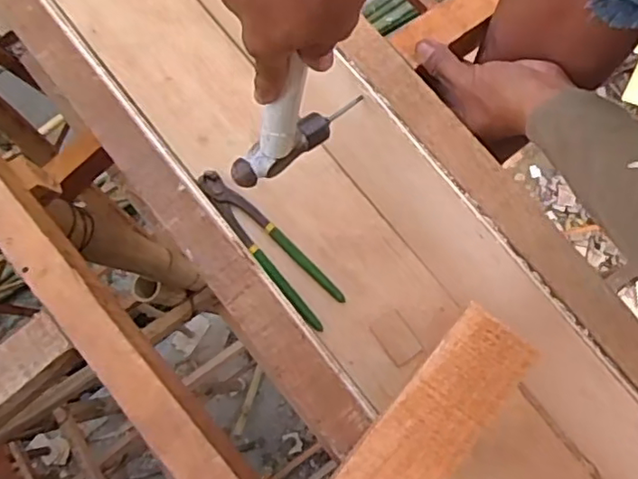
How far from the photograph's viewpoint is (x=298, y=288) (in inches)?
27.61

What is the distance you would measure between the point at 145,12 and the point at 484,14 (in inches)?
19.05

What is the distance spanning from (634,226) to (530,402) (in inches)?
15.27

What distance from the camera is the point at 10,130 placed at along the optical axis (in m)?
1.058

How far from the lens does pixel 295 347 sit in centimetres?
46.3

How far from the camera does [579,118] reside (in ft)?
1.356

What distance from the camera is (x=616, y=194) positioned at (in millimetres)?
368

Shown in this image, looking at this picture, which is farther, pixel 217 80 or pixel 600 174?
pixel 217 80

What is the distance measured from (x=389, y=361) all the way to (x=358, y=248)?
5.38 inches

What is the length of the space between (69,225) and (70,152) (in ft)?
0.346

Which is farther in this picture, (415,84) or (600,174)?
(415,84)

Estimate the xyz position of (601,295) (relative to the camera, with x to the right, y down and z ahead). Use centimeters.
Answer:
(22.0, 4.3, 46.5)

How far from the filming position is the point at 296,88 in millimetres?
397

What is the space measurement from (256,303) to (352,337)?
240 millimetres

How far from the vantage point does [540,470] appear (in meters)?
0.659

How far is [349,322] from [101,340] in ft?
1.011

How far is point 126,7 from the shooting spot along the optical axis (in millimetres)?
805

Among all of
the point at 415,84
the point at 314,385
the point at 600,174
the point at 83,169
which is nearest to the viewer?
the point at 600,174

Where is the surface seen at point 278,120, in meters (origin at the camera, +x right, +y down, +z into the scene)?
(-0.030, -0.087, 0.438)

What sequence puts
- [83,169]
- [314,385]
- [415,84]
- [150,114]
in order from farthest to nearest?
[83,169] > [150,114] > [415,84] > [314,385]

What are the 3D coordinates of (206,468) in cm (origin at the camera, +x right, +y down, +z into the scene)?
(-8.2, 16.6, 43.3)

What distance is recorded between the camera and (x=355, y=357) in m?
0.682
